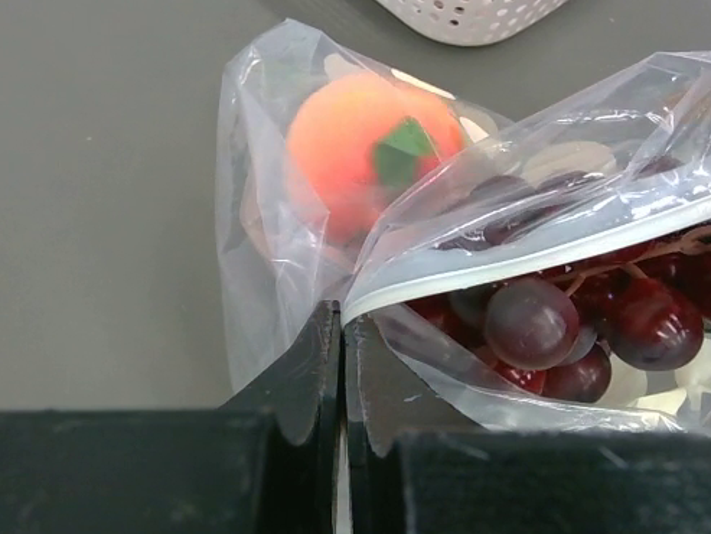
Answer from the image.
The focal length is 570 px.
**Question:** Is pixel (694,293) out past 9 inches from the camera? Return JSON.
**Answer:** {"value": false}

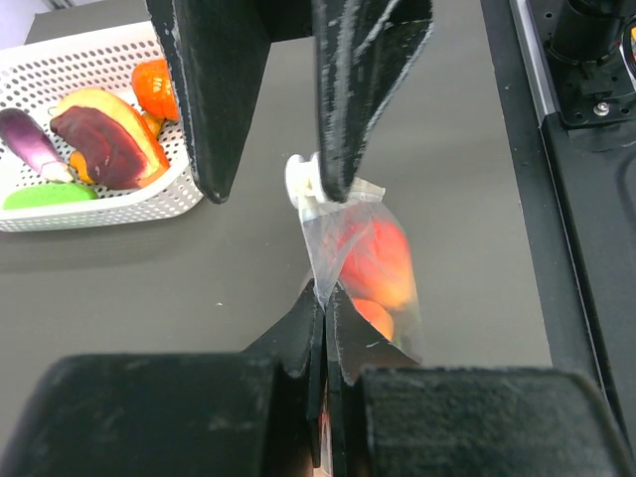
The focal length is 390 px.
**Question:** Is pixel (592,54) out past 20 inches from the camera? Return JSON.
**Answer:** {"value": false}

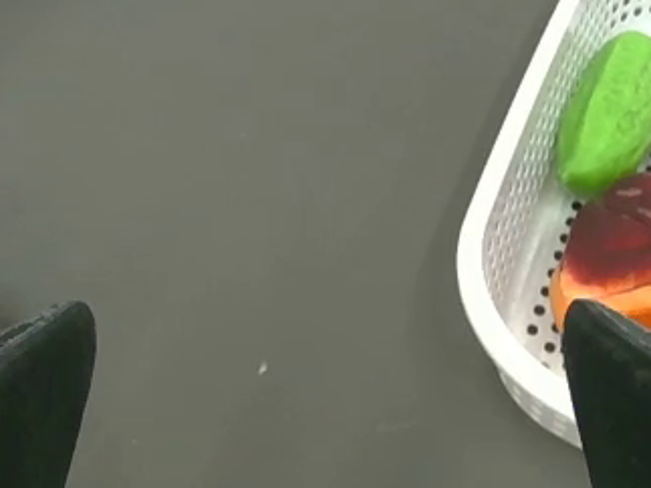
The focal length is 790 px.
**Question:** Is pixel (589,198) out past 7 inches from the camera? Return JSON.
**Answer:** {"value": true}

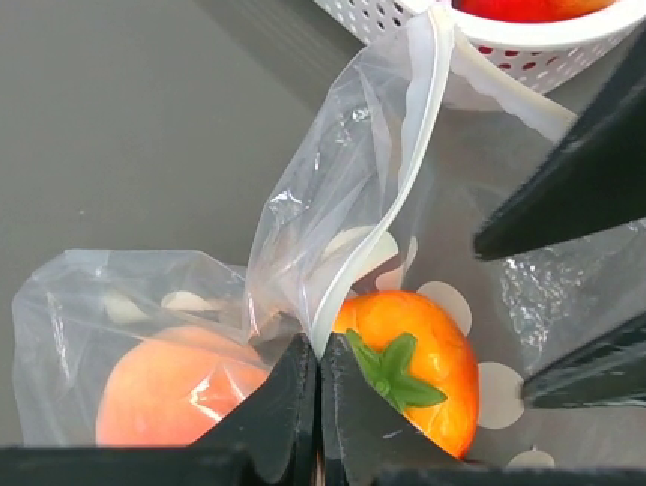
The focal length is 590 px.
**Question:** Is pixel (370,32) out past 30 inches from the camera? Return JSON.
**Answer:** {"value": false}

